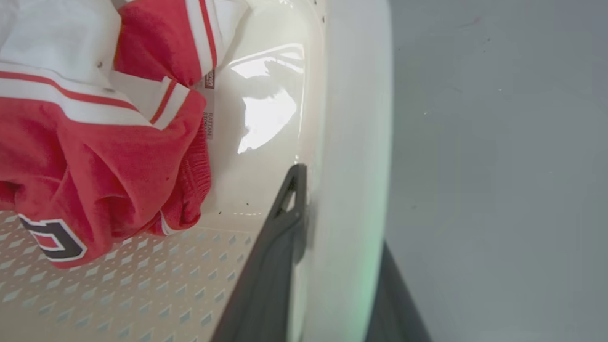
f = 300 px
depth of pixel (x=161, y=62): 8.5 in
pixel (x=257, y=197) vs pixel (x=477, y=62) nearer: pixel (x=477, y=62)
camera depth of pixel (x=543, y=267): 9.3 in
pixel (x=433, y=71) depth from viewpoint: 8.2 in
